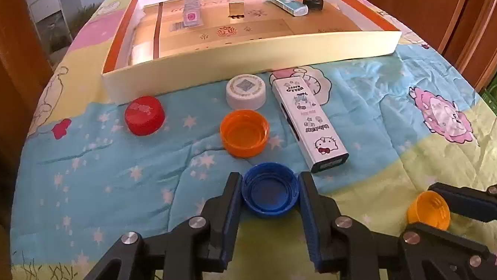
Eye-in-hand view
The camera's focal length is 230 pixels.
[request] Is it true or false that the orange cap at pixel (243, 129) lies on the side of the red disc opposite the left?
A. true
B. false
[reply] A
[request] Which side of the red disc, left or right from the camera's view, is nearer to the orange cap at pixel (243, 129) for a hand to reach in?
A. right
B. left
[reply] A
